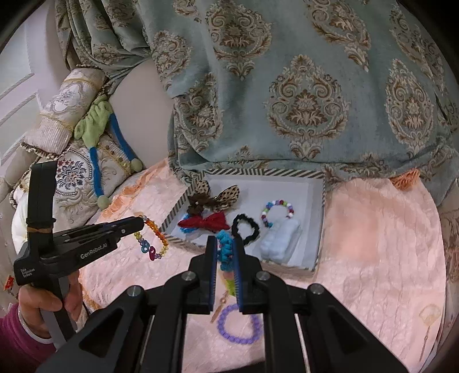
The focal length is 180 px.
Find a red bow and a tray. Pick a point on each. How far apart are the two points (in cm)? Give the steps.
Red bow: at (215, 222), depth ≈ 35.8 cm
Tray: at (301, 188), depth ≈ 36.8 cm
Offset in the image plane ≈ 20.5 cm
Depth offset = 36.8 - 35.8 = 1.0 cm
Straight-line distance = √(offset in the image plane² + depth offset²) = √(20.5² + 1.0²) = 20.5 cm
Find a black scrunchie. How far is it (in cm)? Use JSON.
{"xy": [241, 217], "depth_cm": 35.9}
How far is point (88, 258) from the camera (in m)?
0.112
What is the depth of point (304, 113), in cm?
35.0
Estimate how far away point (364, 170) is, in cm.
29.1
